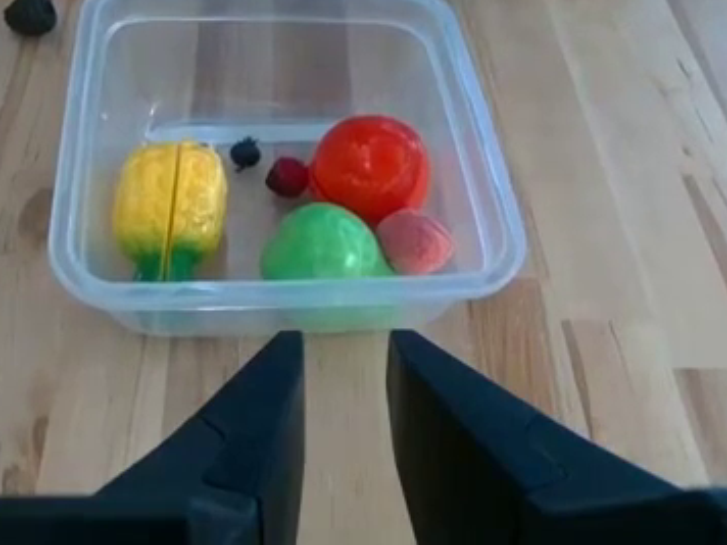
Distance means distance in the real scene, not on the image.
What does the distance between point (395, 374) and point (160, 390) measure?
0.179m

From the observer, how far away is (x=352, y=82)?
0.347 m

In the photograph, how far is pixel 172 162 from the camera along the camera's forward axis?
0.264 meters

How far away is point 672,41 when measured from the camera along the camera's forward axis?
0.434 metres

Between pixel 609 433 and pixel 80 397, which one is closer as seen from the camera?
pixel 80 397

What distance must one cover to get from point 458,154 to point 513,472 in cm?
22.5

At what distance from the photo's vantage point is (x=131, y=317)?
0.811 feet

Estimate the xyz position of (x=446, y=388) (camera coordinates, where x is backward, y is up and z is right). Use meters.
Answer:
(-0.084, -0.014, 0.010)

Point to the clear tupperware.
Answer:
[280, 162]

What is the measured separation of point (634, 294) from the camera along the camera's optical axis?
0.327 metres

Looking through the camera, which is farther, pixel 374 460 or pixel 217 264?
pixel 217 264

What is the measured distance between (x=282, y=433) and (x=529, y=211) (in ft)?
0.941

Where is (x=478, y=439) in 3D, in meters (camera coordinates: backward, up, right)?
(-0.071, -0.017, 0.012)

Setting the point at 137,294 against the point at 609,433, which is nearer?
the point at 137,294

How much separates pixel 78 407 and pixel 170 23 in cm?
17.1

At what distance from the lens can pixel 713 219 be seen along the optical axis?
361 millimetres

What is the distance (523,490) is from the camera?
0.061 m

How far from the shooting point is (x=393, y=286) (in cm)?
22.2
